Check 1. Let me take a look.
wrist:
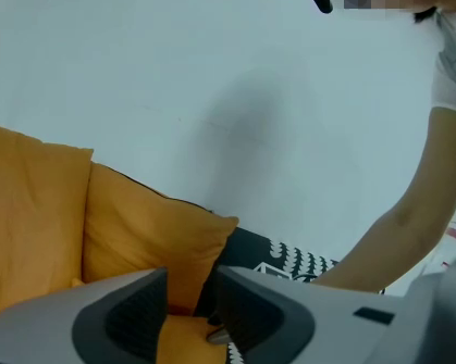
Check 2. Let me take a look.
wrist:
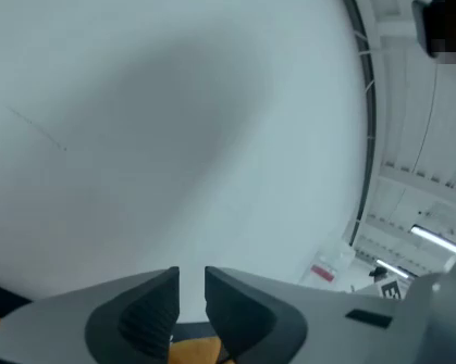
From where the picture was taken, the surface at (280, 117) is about 42.0cm away.
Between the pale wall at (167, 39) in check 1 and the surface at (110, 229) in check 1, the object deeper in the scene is the pale wall at (167, 39) in check 1.
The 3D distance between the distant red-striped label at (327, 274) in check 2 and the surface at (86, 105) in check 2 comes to 146.7cm.
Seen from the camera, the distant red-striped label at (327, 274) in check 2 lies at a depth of 103.3cm.
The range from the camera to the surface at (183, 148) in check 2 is 26.2cm.
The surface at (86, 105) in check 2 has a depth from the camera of 14.9cm.
